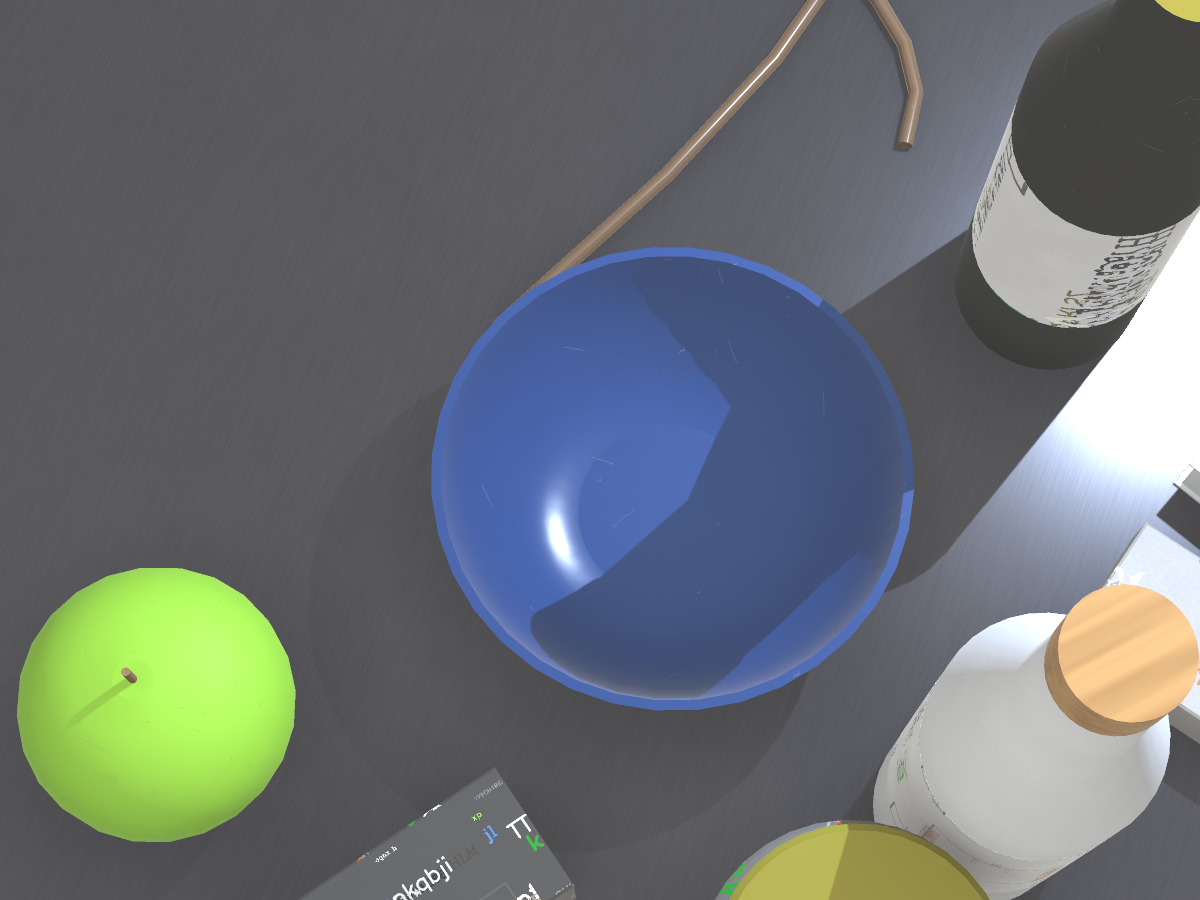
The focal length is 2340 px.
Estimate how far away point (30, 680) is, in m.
0.672
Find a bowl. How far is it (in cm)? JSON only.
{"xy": [672, 478], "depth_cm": 74.8}
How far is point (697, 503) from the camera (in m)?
0.745
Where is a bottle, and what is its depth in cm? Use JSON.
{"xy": [1042, 737], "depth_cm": 53.9}
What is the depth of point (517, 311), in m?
0.717
